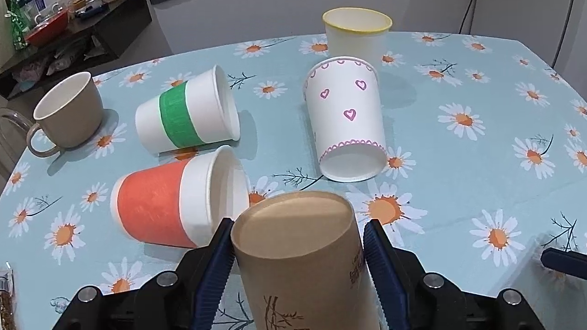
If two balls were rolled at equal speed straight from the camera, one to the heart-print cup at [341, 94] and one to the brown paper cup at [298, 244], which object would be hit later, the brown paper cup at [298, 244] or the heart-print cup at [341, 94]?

the heart-print cup

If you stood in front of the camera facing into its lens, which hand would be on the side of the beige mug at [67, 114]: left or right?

right

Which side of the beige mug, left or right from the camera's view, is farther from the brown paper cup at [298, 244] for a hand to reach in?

left

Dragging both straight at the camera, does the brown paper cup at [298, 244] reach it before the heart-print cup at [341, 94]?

yes

